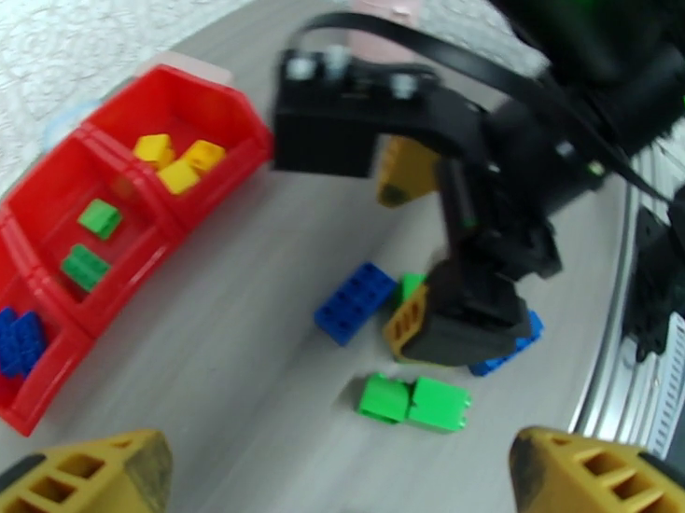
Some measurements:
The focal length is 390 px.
### Keeping the yellow lego at pixel (152, 148) where it is, which way must the blue lego at pixel (356, 300) be moved to reach it, right or left?
Options: left | right
left

### Looking at this image, if the gripper moves 20 centimetres forward, will the fingertips stop short of the yellow lego at pixel (152, 148)?
Options: No | Yes
Yes

### Toward the yellow lego at pixel (152, 148) in the image: is the blue lego at pixel (356, 300) moved up or down?
Options: down | up
up

### Would going 27 centimetres forward take the gripper's fingertips beyond the blue lego at pixel (356, 300)?
Options: No | Yes
Yes

